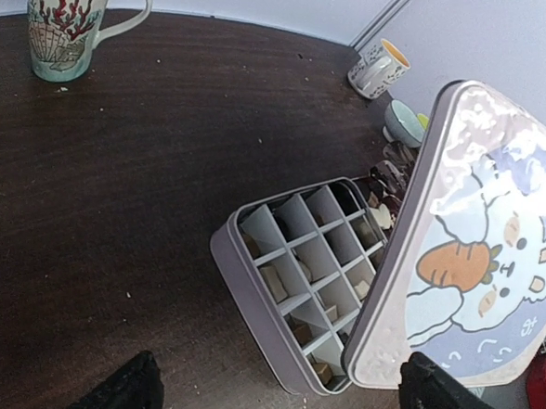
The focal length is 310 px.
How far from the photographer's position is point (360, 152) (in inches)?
20.60

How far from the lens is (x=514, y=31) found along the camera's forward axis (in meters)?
0.512

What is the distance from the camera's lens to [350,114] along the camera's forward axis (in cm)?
57.1

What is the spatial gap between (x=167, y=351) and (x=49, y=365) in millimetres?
98

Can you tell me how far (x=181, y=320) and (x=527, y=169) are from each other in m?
0.274

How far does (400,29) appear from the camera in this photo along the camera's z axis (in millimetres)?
738

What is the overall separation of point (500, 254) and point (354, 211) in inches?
9.02

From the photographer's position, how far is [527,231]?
142 millimetres

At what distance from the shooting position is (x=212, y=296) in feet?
0.888

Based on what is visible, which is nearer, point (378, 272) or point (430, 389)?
point (430, 389)

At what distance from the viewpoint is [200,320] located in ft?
0.833

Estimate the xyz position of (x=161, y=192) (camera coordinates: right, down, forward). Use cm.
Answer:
(-10.9, -1.2, 29.3)

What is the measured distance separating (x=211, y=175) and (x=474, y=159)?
0.262 metres

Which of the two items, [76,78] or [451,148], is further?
[76,78]

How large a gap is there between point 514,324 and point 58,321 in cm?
33.0

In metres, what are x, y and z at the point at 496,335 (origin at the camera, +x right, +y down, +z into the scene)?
(0.146, 0.085, 0.156)

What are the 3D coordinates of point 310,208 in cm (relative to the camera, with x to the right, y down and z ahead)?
(4.4, 0.4, 36.2)

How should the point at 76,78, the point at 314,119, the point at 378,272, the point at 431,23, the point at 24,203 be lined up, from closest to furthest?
the point at 378,272
the point at 24,203
the point at 76,78
the point at 314,119
the point at 431,23

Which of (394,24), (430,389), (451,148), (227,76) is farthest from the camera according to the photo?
(394,24)

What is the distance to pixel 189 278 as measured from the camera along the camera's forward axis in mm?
268

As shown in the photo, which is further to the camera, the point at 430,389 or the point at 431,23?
the point at 431,23

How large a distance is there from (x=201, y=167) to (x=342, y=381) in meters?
0.258

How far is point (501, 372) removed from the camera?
0.544 feet
